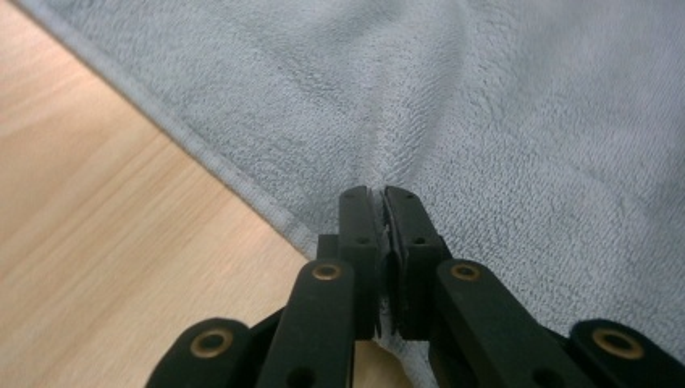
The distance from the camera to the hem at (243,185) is 10.1 cm.
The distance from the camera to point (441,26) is 17.7 cm.
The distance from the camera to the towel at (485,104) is 15.4 cm.
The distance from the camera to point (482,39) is 17.6 cm.
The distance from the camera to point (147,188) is 11.6 cm.
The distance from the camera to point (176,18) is 14.4 cm.
